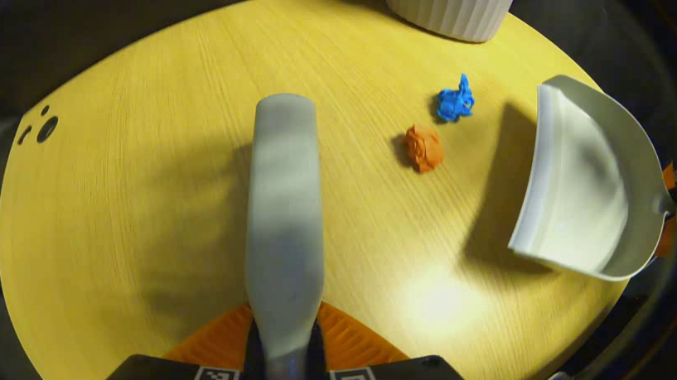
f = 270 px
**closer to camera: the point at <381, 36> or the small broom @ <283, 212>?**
The small broom @ <283, 212>.

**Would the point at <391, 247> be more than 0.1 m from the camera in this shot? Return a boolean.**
True

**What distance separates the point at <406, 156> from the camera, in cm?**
19.8 cm.

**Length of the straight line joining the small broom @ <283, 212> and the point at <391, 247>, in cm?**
9.7 cm.

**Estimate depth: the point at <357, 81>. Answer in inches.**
8.7 in.

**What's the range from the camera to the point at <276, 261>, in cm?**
9.7 cm.

